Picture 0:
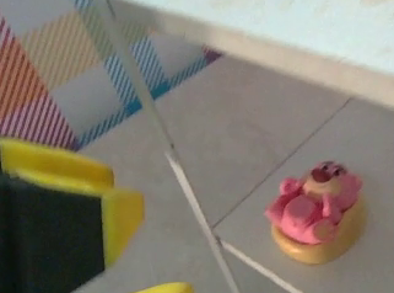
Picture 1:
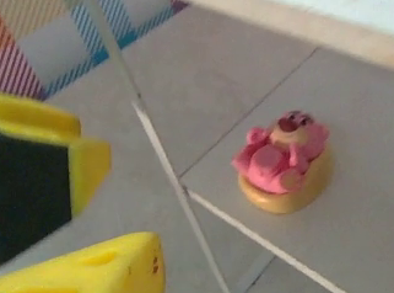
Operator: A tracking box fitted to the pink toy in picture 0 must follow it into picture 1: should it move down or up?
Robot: up
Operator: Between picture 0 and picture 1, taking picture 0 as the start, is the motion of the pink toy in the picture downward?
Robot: no
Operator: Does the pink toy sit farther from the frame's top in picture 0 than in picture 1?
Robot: yes
